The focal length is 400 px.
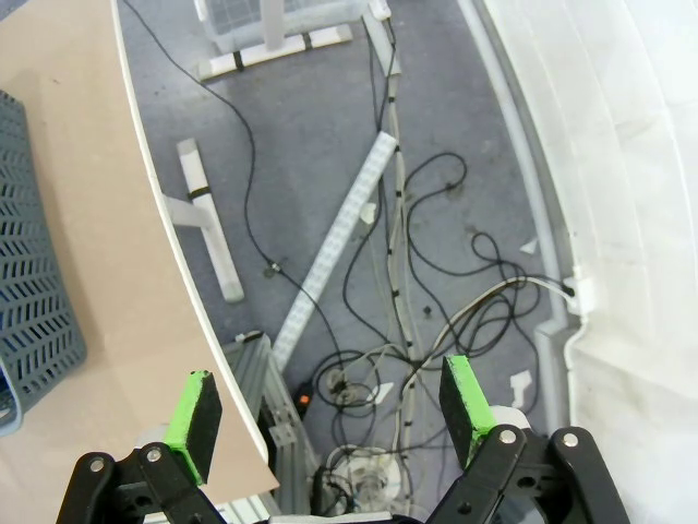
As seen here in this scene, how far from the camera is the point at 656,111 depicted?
0.696m

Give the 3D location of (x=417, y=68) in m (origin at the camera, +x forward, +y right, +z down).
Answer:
(1.186, 0.226, -0.673)

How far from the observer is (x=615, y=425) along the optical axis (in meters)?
1.057

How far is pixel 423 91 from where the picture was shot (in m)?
1.196

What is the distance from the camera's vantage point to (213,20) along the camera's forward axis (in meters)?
1.006

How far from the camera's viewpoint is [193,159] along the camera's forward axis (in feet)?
3.644

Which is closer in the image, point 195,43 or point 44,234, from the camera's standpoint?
point 44,234

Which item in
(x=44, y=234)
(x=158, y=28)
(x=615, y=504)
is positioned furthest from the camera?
(x=158, y=28)

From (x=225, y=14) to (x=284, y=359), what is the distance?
1.124m

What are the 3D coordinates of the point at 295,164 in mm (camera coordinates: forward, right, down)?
(1173, -164, -327)

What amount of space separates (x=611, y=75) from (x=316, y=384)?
4.118 feet

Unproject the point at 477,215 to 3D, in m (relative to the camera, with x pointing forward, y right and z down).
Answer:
(1.255, 0.422, -0.185)

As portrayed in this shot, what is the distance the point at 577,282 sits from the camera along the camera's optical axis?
1212mm

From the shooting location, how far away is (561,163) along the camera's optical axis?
1139mm

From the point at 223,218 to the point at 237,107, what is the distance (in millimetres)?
353

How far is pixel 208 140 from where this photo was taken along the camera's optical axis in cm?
113.5

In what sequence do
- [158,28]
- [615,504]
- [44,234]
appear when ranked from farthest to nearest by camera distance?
[158,28] → [44,234] → [615,504]

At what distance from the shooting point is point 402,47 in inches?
46.24

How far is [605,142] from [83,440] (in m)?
1.274

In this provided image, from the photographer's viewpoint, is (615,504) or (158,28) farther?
(158,28)

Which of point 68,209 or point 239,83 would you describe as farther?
point 239,83

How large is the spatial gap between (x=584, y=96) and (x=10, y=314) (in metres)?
1.271

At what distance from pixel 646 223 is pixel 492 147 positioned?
1.880 feet
